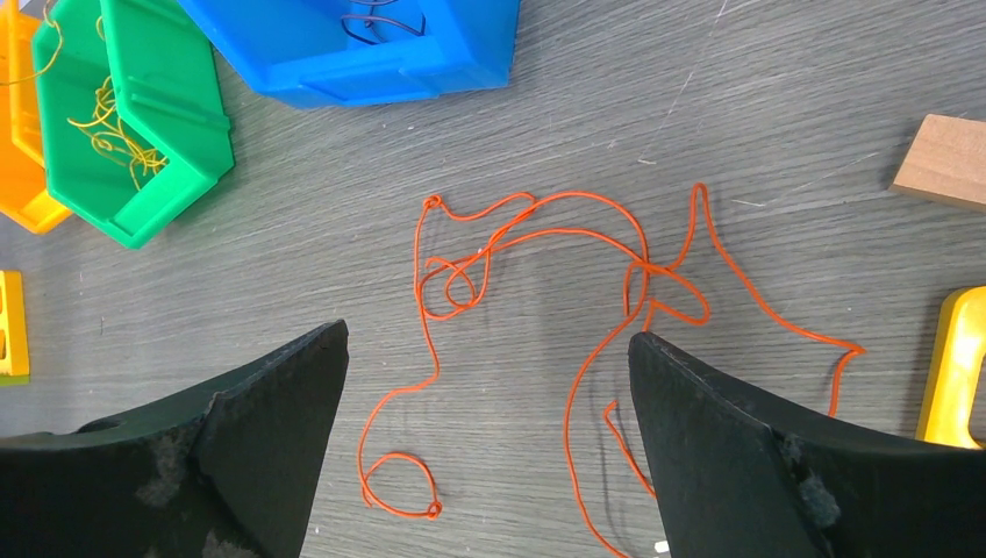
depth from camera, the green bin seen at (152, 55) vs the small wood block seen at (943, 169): farther
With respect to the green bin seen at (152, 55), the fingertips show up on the right side of the frame.
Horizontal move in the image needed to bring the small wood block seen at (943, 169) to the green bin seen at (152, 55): left.
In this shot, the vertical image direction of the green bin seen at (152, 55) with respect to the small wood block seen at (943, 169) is up.
